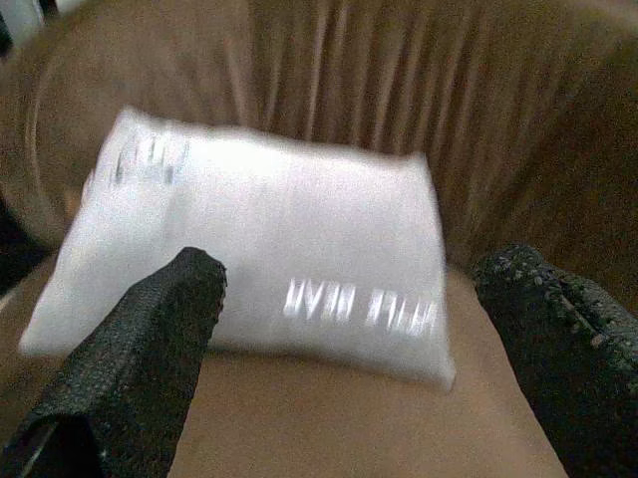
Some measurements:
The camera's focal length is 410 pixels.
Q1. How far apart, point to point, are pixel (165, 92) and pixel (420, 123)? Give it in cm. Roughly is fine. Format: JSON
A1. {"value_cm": 33}

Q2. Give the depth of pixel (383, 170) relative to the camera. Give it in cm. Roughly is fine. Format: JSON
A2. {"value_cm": 47}

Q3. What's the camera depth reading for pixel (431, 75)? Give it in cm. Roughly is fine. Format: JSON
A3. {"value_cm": 51}

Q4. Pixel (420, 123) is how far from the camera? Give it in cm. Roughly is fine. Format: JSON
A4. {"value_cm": 52}

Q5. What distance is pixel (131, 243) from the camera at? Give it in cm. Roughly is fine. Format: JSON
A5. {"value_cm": 38}

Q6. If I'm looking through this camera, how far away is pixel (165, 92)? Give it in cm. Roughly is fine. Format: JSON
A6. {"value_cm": 51}

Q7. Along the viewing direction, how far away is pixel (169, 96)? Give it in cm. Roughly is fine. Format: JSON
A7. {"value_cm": 51}

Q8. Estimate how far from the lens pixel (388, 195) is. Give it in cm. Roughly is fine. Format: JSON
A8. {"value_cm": 44}

